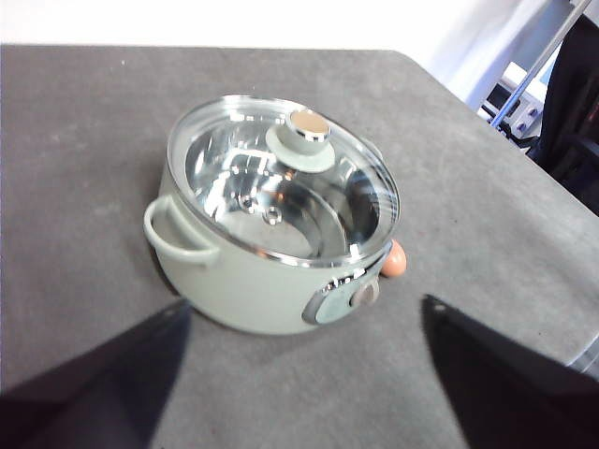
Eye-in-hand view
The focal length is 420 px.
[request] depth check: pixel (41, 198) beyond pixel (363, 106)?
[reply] no
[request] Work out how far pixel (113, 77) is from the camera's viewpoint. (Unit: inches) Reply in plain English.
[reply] 25.8in, roughly.
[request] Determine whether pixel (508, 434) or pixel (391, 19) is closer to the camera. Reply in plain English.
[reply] Pixel (508, 434) is the nearer one.
